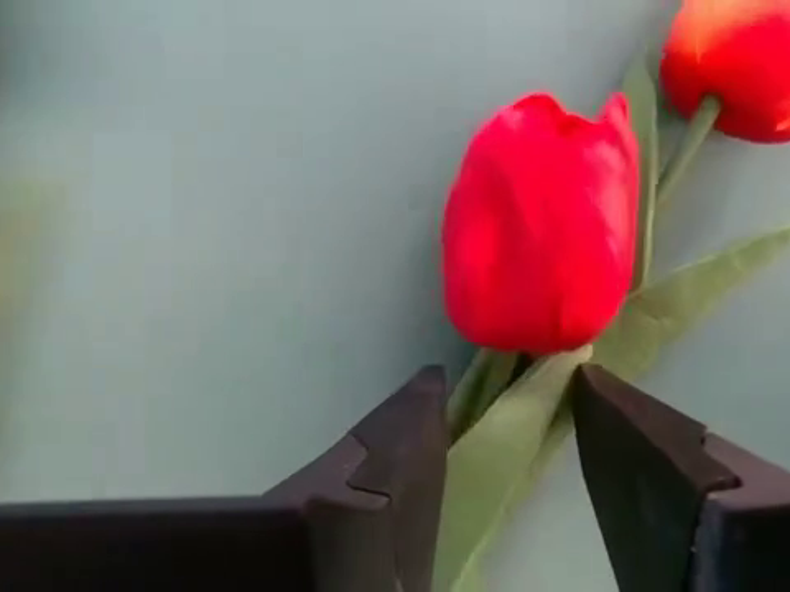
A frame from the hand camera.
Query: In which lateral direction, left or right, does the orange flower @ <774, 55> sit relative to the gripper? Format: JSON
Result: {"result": "right"}
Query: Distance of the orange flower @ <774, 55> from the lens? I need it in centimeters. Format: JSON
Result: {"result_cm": 9.1}
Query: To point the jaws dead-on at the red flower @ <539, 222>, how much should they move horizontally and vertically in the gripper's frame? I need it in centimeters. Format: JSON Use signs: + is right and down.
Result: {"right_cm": 0.0, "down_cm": -3.7}
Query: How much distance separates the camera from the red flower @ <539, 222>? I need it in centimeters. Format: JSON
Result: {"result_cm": 8.4}
